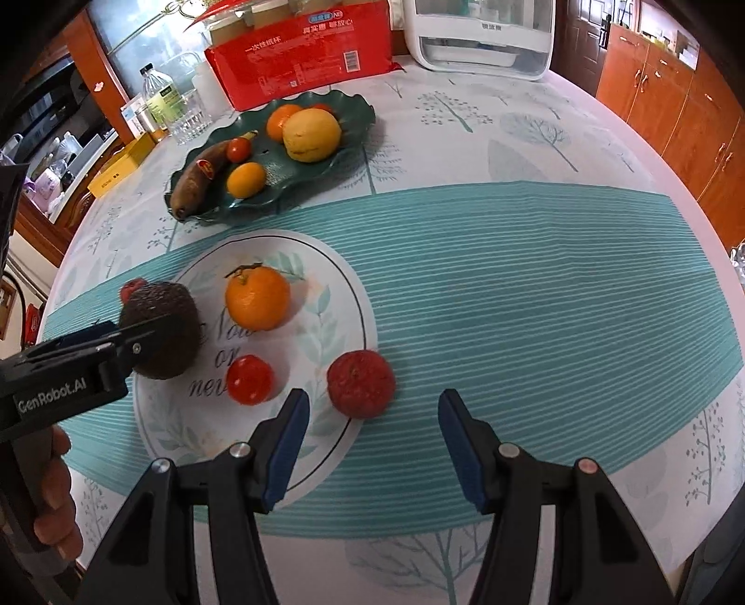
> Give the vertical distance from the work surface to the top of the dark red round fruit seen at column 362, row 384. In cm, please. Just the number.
2.6
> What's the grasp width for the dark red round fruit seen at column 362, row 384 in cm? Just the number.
3.2
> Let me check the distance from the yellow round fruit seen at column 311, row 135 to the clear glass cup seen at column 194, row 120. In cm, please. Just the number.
35.6
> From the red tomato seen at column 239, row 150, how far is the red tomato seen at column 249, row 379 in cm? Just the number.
24.6
